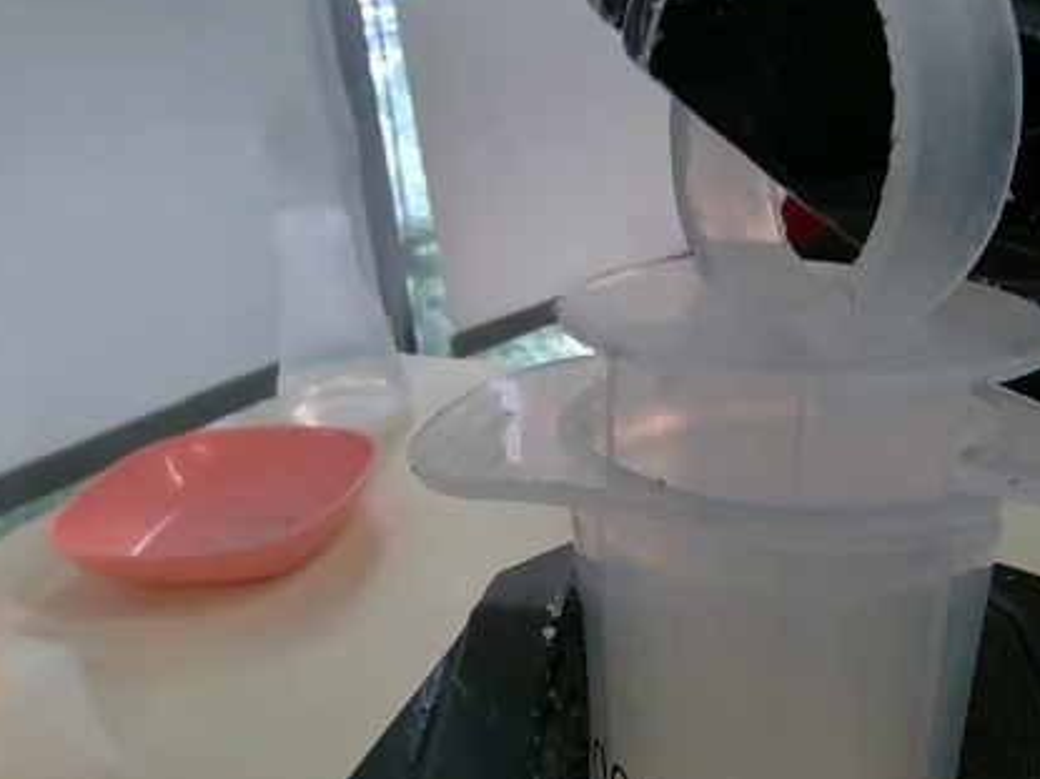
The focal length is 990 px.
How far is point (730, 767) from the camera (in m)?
0.077
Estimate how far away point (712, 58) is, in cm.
6.7
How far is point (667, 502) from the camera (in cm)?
7.2
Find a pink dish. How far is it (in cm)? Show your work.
Pixel: (211, 507)
Opposite edges: (68, 504), (352, 504)
Span in pixels = 352 - 68 = 284 px
True span ≈ 14.3 cm
Distance from the camera = focal length · true span / span in pixels = 990 · 14.3 / 284 = 49.8 cm
